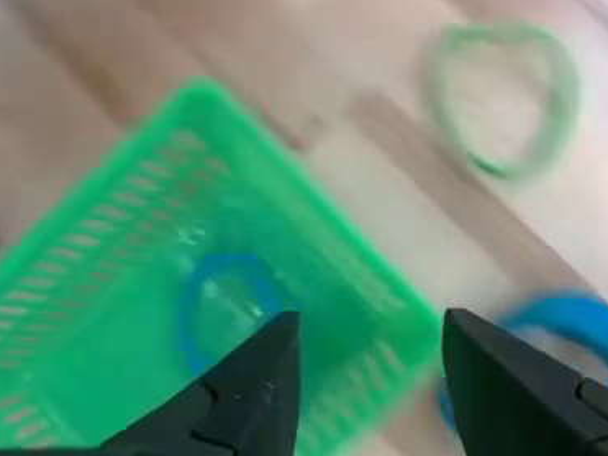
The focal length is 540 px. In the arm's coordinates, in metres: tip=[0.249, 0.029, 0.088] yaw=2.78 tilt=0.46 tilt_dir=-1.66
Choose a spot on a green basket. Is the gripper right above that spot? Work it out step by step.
Green basket: pixel (140, 312)
Spot straight below the gripper: (394, 325)
Gap right in the picture ≈ -0.103 m
Gap up in the picture ≈ 0.004 m
Picture right, in the arm's axes = (cos(yaw), sin(yaw)) = (cos(2.78), sin(2.78)) = (-0.935, 0.354)
Picture up, in the arm's axes = (-sin(yaw), cos(yaw)) = (-0.354, -0.935)
Move = gap right * picture right + gap up * picture up = -0.103 * (-0.935, 0.354) + 0.004 * (-0.354, -0.935) = (0.095, -0.040) m
Goal = tip + move = (0.249, 0.029) + (0.095, -0.040) = (0.344, -0.011) m
Length of the move = sqrt(0.095^2 + (-0.040)^2) = 0.103 m
Lined up (within 0.02 m)? 0.103 >= 0.02, so no
